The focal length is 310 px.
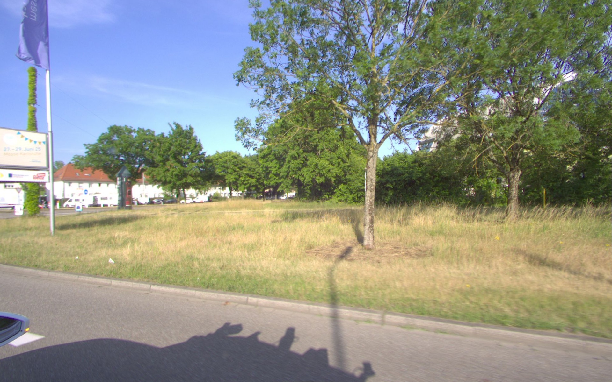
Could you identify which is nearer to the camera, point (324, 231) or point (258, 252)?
point (258, 252)

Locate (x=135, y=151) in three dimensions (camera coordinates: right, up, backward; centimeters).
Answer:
(-2808, 712, -5143)

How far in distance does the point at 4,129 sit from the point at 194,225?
851 cm

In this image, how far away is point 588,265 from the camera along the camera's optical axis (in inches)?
257

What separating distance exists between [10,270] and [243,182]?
50437 millimetres

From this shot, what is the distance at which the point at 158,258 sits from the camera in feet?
26.2

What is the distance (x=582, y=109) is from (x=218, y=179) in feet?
155

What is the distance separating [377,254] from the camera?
8.62 metres

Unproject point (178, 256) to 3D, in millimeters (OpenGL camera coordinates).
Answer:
(-3257, -1462, -7966)

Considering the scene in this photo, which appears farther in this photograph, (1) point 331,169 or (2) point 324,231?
(1) point 331,169

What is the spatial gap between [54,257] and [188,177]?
35.7 meters

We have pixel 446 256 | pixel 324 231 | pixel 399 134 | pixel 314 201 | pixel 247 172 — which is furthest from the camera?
pixel 247 172

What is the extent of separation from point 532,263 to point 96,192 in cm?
8869

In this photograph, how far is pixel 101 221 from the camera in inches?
797

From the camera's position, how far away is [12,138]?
508 inches

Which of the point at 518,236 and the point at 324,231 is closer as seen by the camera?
the point at 518,236

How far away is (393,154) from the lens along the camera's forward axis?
100ft

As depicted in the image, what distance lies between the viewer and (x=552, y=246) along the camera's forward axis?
8.22m

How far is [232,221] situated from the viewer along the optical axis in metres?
18.1

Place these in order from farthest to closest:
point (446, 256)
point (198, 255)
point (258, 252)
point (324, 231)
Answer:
point (324, 231), point (258, 252), point (198, 255), point (446, 256)

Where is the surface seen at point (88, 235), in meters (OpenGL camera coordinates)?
(-9.71, -1.64, -13.96)

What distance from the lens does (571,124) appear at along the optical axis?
11.4m

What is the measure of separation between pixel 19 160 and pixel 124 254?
8834 millimetres
